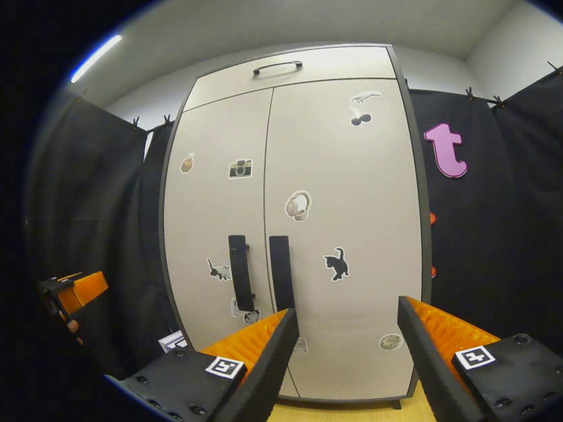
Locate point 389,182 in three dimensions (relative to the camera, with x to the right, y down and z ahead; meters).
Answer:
(0.169, -0.053, 0.310)

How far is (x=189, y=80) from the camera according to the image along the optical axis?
136.8 centimetres

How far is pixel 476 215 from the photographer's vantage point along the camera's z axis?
0.565 meters

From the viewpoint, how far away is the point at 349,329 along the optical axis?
0.999 ft

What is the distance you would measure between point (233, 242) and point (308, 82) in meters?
0.390

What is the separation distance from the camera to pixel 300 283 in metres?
0.338

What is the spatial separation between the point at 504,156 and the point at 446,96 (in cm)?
43.1

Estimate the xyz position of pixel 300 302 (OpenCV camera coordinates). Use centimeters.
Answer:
(2.3, 17.3, 33.5)

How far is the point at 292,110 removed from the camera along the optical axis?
1.259ft

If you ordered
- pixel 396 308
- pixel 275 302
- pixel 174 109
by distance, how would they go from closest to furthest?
pixel 396 308
pixel 275 302
pixel 174 109

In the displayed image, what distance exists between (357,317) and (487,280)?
67.2 centimetres

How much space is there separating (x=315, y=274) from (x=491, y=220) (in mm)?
755

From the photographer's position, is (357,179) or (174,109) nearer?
(357,179)

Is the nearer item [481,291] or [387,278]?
[387,278]

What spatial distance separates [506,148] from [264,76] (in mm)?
996

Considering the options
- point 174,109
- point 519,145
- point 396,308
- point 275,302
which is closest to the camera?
point 396,308

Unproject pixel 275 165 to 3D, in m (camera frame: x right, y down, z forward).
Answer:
(-0.013, -0.089, 0.375)

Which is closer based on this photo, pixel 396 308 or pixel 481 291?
pixel 396 308

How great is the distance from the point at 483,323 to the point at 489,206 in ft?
1.842

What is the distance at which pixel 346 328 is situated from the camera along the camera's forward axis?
12.06 inches

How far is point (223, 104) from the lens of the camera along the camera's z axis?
0.448 m

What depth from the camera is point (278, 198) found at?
36.5cm

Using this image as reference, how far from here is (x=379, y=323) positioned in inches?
11.40
